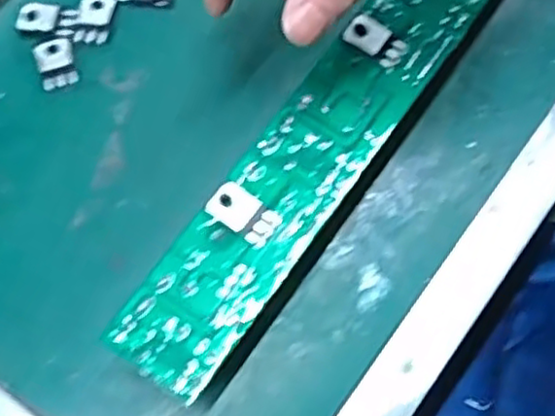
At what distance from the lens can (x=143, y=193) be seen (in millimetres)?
310

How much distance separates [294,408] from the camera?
0.910 feet

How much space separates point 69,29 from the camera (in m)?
0.33

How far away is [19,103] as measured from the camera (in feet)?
1.06

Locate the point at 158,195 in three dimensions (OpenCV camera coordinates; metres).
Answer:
(-0.052, -0.005, 0.310)

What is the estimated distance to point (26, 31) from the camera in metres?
0.33

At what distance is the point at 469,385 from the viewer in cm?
39.3

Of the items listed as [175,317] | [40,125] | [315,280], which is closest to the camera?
[175,317]

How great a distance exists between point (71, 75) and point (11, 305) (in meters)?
0.11

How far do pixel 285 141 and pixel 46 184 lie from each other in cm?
11.1

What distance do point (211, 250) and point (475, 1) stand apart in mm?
161

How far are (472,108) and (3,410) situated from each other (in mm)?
241

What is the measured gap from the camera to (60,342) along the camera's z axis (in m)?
0.29

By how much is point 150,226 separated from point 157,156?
0.03 meters

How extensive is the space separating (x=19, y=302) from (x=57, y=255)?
0.98 inches

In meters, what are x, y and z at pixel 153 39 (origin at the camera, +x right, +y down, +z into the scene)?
(-0.058, -0.079, 0.333)

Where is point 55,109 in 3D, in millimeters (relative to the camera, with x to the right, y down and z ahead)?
(-101, -45, 324)

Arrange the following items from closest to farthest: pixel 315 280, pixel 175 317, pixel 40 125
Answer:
pixel 175 317
pixel 315 280
pixel 40 125

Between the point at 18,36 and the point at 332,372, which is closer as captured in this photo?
the point at 332,372

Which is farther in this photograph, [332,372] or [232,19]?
[232,19]

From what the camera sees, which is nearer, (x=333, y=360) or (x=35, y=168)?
(x=333, y=360)

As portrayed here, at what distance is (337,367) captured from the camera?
0.924ft

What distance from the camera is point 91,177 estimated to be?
1.025 ft
